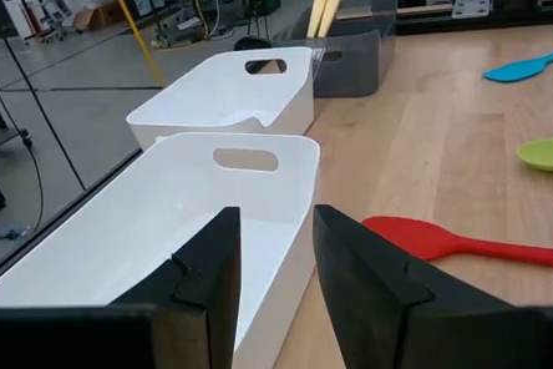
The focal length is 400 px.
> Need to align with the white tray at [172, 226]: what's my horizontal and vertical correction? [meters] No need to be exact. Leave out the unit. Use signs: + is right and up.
-0.06, -0.12
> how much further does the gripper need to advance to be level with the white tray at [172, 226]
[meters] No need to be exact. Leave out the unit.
0.19
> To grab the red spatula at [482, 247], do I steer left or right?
right
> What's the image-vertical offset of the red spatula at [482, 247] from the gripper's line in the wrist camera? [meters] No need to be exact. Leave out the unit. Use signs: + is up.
-0.09
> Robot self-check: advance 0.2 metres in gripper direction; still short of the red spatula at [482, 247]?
No.
